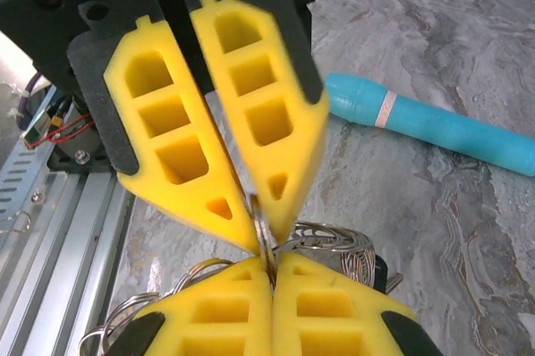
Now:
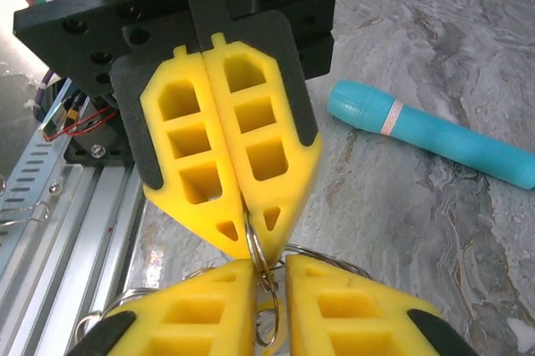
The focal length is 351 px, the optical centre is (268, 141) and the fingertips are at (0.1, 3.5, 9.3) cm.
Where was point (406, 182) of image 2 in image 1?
[404, 174]
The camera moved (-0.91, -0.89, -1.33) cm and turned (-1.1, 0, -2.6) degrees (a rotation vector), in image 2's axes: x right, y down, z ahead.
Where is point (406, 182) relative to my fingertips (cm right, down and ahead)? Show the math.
Same point in image 1: (404, 174)
Lens distortion: small
With the camera's turn undone = (404, 174) rotated by (1.1, 0, 2.6) degrees = (402, 173)
Disparity in y = 173 - 182 = -9 px, too small to triangulate
Depth ≈ 32.9 cm
Right of the camera = (x - centre x) × depth / focal length = (406 - 268) × 32.9 / 351 = 12.9 cm
Down from the camera = (y - centre y) × depth / focal length = (182 - 141) × 32.9 / 351 = 3.8 cm
Offset = (right, down, depth) - fingertips = (12.9, 3.8, 32.9) - (0.1, 3.5, 9.3) = (12.8, 0.3, 23.6) cm
Would the fingertips close on that exact spot? no
